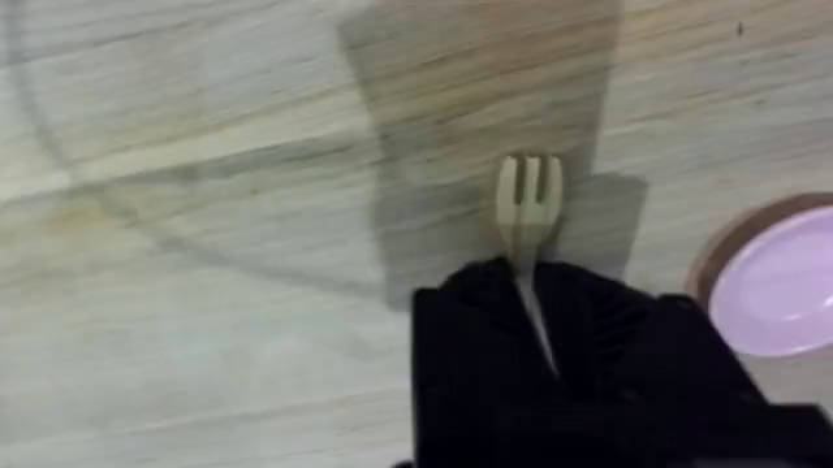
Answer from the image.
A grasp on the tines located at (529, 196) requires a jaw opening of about 28 mm.
